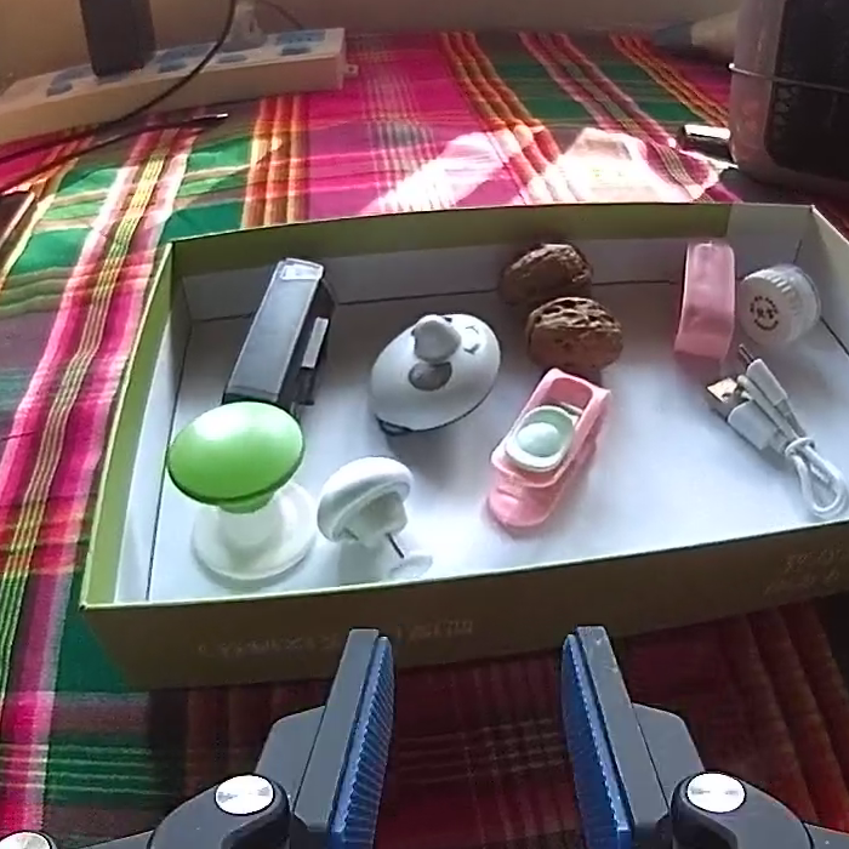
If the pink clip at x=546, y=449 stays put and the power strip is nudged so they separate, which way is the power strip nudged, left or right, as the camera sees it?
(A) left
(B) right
(A)
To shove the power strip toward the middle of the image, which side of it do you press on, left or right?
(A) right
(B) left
(B)
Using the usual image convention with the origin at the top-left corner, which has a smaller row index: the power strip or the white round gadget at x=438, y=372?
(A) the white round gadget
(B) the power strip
(B)
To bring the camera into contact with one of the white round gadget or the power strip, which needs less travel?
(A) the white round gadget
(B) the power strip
(A)
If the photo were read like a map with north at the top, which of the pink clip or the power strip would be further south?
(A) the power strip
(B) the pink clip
(B)
